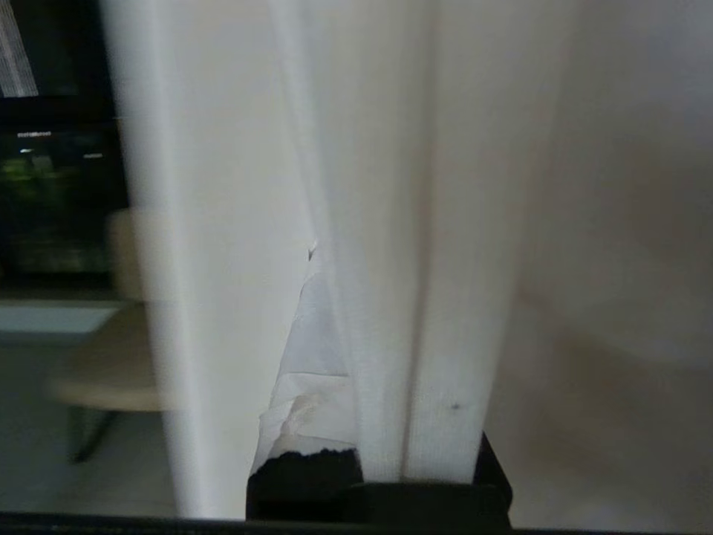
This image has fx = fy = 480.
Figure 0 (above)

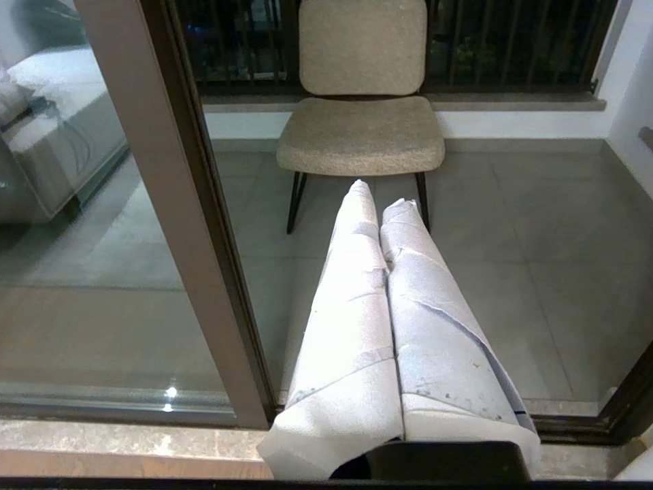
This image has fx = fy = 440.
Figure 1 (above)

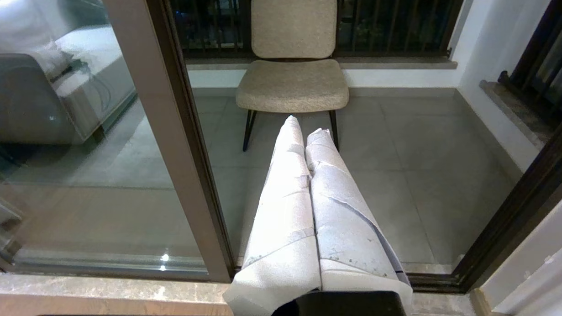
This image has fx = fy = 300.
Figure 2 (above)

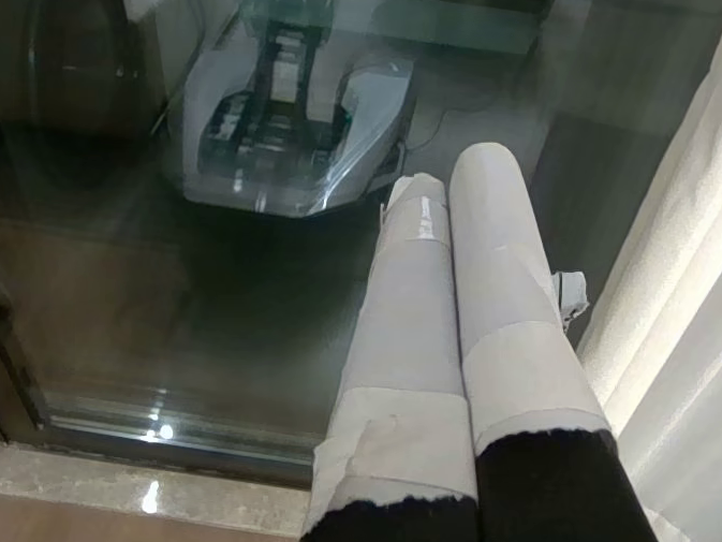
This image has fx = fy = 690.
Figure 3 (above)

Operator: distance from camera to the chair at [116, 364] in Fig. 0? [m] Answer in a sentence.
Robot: The chair at [116, 364] in Fig. 0 sits about 1.58 m away.
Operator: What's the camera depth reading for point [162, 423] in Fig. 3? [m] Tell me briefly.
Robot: Roughly 1.19 m from the viewpoint.
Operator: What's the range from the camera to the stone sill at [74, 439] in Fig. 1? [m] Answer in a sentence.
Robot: It's 1.21 m away.
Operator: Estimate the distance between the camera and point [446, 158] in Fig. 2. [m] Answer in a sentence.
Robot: It's about 1.72 m away.
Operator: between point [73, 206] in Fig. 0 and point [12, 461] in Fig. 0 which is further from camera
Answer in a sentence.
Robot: The more distant is point [73, 206] in Fig. 0.
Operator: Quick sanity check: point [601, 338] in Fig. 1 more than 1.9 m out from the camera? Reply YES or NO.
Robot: NO.
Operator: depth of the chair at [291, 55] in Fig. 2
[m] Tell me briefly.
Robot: 1.94 m.
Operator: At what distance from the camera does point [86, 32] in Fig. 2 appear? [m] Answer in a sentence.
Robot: I'd estimate 0.57 m.
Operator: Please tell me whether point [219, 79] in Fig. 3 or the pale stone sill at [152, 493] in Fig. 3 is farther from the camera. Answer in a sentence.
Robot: I'd go with the pale stone sill at [152, 493] in Fig. 3.
